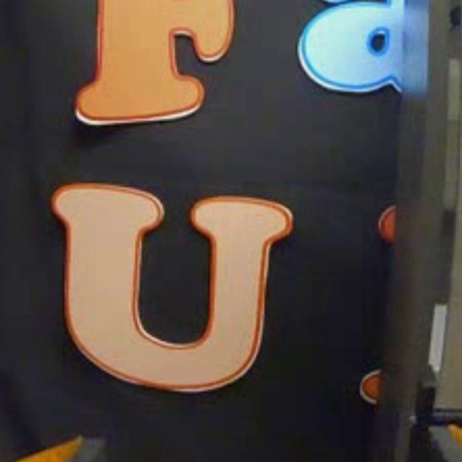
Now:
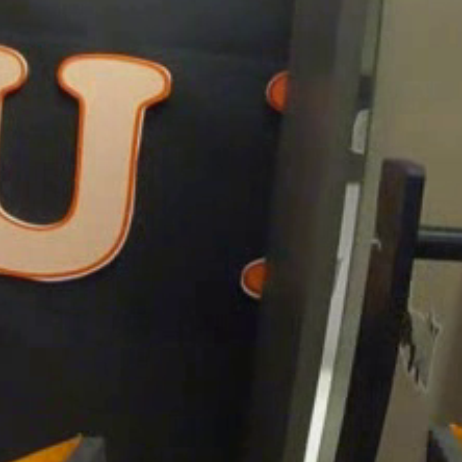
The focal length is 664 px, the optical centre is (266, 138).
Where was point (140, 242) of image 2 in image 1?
[269, 358]
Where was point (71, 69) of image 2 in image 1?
[202, 211]
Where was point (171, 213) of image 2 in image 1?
[297, 334]
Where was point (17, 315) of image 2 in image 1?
[160, 421]
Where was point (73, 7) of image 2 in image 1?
[200, 153]
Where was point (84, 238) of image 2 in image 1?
[218, 355]
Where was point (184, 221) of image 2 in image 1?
[309, 341]
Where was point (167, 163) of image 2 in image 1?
[292, 291]
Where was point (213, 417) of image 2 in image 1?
out of view
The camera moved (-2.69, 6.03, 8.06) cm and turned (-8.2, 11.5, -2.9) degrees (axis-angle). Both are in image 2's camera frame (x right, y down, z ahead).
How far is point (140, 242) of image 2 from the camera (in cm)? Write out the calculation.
Match in image 1: (269, 358)
Lens distortion: too large to triangulate
Estimated depth ≈ 74.3 cm
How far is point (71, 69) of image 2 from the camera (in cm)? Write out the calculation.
Match in image 1: (202, 211)
Lens distortion: too large to triangulate
Estimated depth ≈ 71.7 cm
